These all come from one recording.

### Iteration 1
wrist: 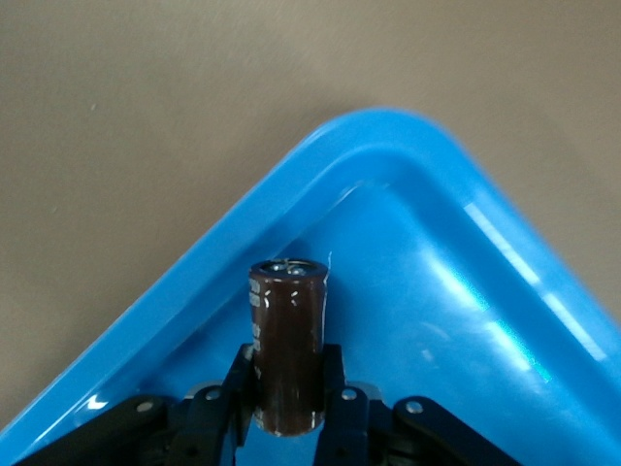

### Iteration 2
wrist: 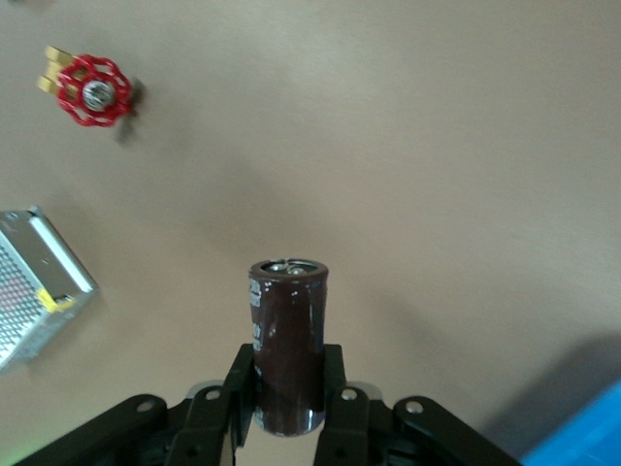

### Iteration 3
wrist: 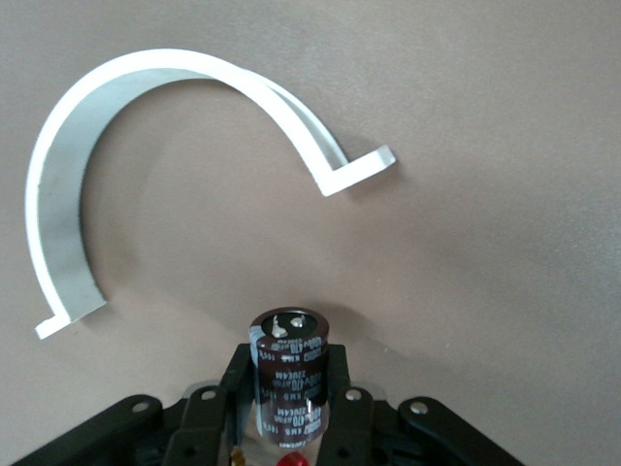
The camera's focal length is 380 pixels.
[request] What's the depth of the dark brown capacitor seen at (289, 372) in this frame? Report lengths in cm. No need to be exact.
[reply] Estimated at 14 cm.
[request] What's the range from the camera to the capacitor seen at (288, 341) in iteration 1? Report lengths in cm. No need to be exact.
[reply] Roughly 13 cm from the viewpoint.
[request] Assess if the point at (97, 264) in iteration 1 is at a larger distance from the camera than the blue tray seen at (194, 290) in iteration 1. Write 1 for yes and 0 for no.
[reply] 1
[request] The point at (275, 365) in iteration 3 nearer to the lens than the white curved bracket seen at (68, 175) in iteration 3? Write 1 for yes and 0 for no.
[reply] 1
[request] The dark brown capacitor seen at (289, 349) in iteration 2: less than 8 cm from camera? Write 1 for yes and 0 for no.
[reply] 0
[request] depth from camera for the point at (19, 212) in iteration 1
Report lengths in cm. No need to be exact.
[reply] It's 17 cm away.
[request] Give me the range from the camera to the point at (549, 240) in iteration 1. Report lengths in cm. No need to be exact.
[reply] Around 16 cm.
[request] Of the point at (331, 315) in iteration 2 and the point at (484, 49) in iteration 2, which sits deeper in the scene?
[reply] The point at (331, 315) in iteration 2, I'd say.
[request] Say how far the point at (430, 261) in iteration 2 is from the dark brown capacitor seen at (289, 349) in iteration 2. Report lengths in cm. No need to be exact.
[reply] 15 cm
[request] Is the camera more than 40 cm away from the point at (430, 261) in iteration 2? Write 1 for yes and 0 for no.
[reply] 0
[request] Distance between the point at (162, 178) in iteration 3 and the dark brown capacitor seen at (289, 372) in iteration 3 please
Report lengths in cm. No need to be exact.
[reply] My estimate is 11 cm.
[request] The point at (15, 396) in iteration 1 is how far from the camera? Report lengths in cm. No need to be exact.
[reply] Depth: 19 cm.
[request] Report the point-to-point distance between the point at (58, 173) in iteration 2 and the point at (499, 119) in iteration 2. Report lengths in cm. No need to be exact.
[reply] Around 35 cm.
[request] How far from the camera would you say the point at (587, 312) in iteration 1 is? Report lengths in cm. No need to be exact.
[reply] 13 cm from the camera.
